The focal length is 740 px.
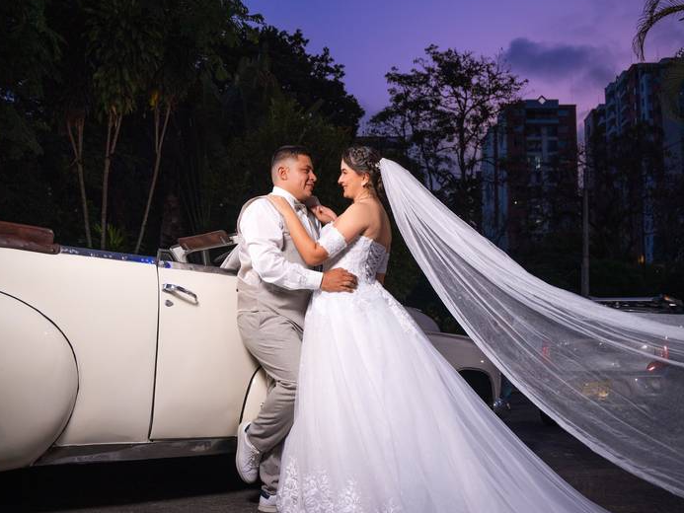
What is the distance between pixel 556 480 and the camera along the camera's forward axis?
11.3ft

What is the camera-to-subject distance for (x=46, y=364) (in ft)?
11.5

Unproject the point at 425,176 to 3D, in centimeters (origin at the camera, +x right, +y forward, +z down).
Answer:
(368, 3232, -352)

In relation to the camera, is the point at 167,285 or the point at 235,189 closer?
the point at 167,285

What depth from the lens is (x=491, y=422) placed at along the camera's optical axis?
3.59 meters

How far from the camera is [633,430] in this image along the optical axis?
3.40m

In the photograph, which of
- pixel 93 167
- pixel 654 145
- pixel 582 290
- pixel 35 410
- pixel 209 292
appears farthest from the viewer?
pixel 654 145

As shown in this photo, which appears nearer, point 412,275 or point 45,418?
point 45,418

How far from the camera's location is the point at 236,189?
1795 cm

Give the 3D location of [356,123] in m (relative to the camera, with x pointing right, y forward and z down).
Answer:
(0.63, 31.45, -5.64)

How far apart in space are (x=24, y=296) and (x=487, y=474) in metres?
2.31

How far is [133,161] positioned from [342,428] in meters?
17.9

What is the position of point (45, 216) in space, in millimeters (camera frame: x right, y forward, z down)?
(-5767, 14473, -777)

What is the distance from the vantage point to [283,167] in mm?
4206

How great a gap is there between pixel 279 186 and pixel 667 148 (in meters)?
41.4

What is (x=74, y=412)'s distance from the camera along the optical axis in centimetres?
363

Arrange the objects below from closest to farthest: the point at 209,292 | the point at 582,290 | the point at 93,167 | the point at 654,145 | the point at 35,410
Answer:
the point at 35,410, the point at 209,292, the point at 93,167, the point at 582,290, the point at 654,145

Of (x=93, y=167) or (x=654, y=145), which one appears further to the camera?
(x=654, y=145)

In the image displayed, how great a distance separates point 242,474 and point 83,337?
1.14 meters

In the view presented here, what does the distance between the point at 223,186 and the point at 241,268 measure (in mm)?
14540

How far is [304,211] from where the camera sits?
171 inches

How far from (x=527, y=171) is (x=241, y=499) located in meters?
35.8

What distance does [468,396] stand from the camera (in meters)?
3.64
